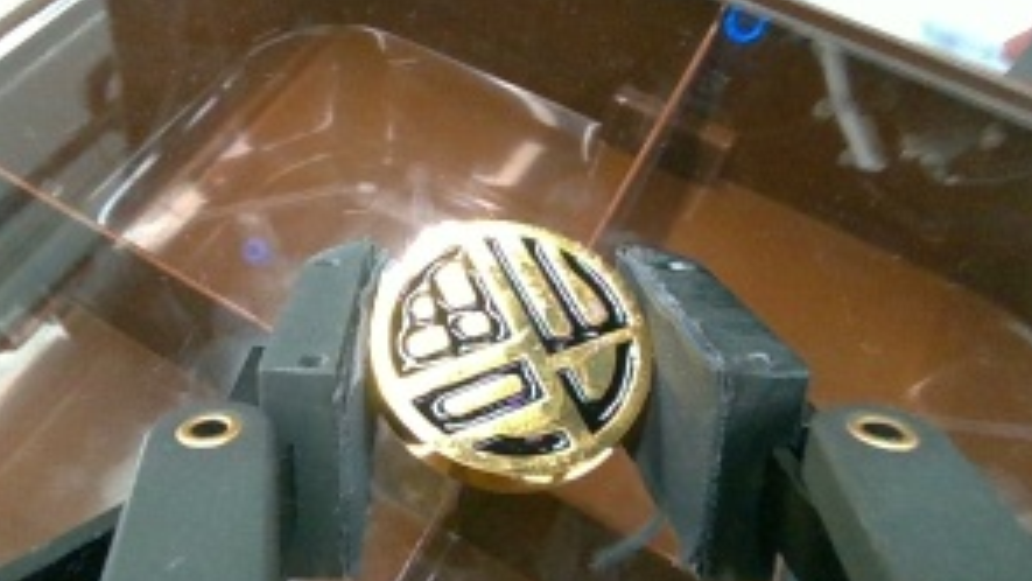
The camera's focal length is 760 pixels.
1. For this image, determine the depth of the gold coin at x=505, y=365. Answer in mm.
Depth: 89mm.
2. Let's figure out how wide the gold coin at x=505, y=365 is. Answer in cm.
Looks like 3.4cm.
